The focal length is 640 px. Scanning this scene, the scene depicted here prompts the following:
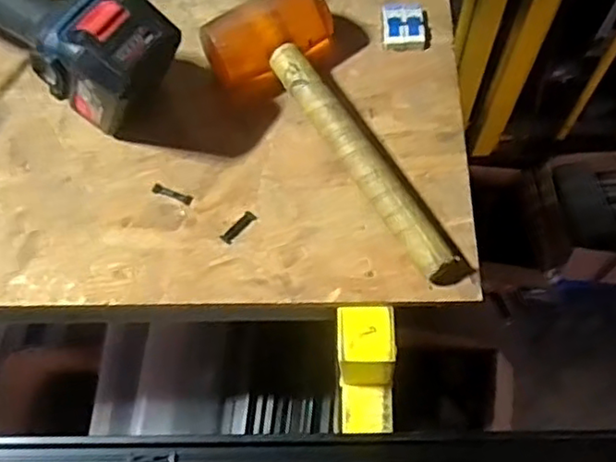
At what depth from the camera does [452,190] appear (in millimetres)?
527

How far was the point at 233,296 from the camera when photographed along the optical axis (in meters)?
0.498

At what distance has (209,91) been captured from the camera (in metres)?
0.569

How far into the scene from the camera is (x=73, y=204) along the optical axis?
0.536m

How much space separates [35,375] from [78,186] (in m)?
0.654

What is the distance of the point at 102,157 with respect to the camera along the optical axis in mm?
554

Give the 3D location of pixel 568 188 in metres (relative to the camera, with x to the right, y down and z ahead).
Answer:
(0.548, -0.090, 1.313)

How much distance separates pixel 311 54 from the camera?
0.583 meters

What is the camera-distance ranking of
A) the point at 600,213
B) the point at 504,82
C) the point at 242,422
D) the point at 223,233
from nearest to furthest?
the point at 223,233 < the point at 242,422 < the point at 504,82 < the point at 600,213

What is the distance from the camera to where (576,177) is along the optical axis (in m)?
1.308

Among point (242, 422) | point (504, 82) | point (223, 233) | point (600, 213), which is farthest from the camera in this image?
point (600, 213)

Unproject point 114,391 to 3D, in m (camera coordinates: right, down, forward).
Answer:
(-0.263, 0.218, 0.885)

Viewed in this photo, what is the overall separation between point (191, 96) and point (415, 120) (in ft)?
0.648

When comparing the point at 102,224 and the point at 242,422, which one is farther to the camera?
the point at 242,422

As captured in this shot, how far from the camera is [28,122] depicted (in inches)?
22.53

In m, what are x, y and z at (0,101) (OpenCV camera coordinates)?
(-0.273, -0.115, 0.585)

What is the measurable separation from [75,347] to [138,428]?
1.218ft

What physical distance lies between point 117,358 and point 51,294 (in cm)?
41.3

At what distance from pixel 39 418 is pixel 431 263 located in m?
0.835

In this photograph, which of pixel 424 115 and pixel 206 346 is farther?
pixel 206 346

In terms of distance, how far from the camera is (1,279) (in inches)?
20.24

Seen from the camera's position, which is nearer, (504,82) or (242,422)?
(242,422)

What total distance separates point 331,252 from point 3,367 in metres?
0.746
